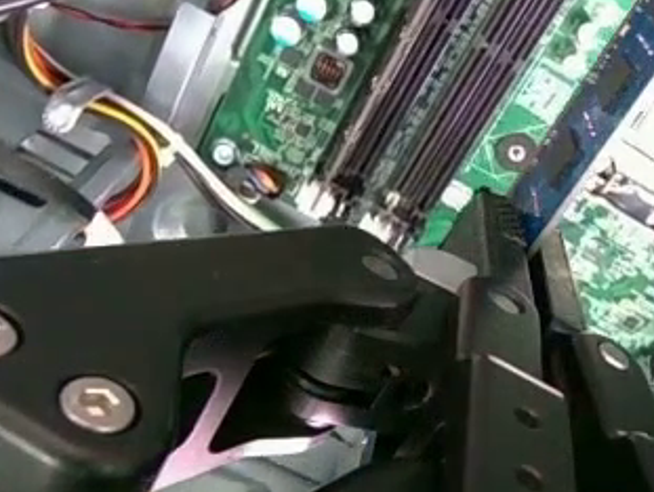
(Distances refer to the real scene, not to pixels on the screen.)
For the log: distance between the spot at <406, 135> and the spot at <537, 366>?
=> roughly 13.6 cm
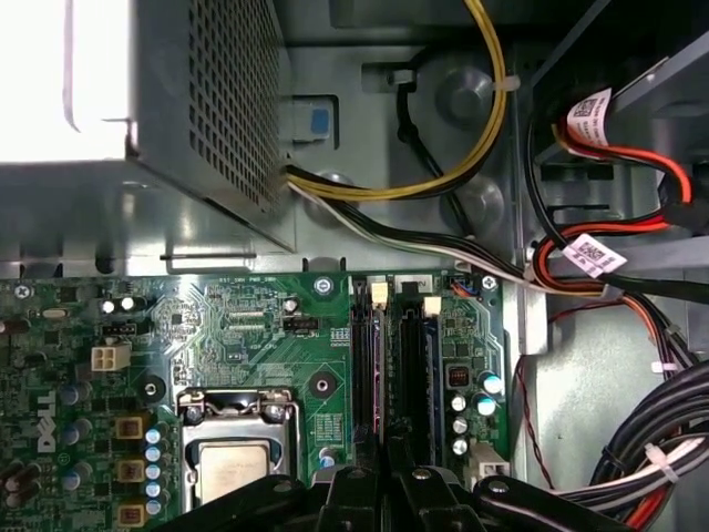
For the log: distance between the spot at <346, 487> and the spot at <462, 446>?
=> roughly 10.0 cm
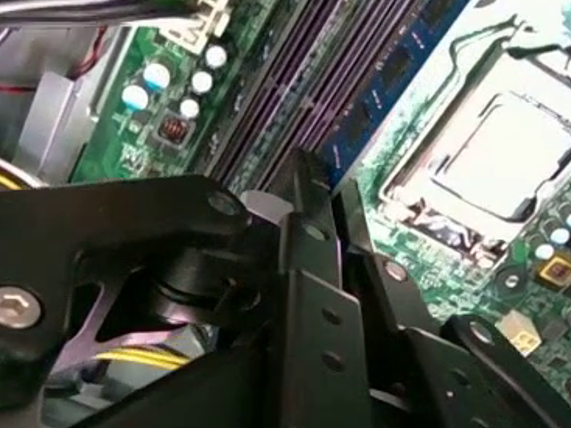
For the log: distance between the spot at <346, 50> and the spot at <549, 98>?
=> roughly 6.4 cm
